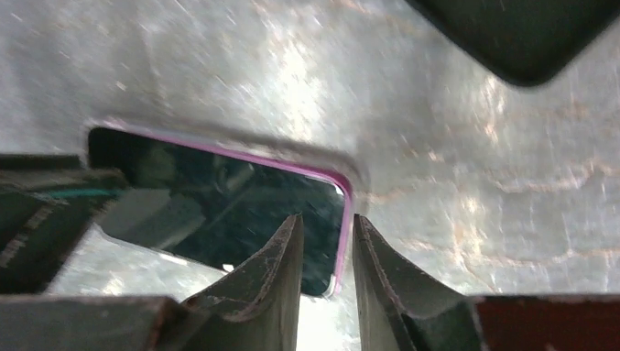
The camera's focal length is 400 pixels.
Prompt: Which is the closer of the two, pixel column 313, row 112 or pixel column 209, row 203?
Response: Pixel column 313, row 112.

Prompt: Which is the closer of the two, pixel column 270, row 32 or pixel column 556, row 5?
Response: Pixel column 556, row 5.

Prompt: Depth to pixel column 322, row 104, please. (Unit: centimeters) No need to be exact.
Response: 18 cm.

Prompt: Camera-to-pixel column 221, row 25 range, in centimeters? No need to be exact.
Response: 18 cm.

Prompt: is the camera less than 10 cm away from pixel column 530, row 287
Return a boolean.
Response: False

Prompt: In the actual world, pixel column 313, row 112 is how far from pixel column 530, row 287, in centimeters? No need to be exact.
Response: 14 cm.

